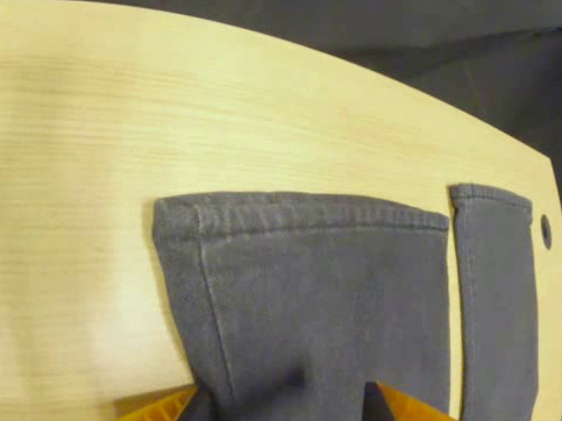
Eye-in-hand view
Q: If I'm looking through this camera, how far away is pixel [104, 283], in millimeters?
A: 155
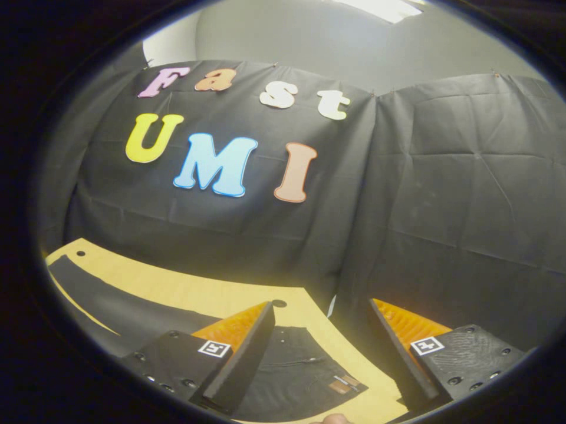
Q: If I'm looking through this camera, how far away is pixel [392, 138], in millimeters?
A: 808
